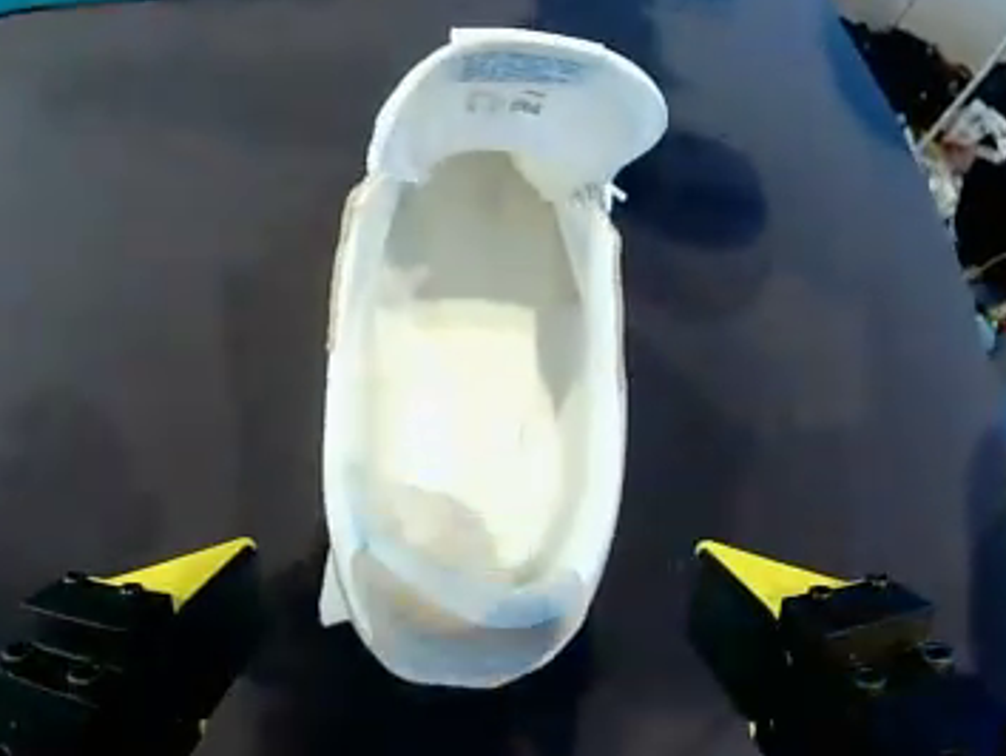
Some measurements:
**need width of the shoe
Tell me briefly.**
Edge to edge, the shoe spans 0.086 m.

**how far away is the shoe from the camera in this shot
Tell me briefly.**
Looking through the camera, the shoe is about 0.247 m away.

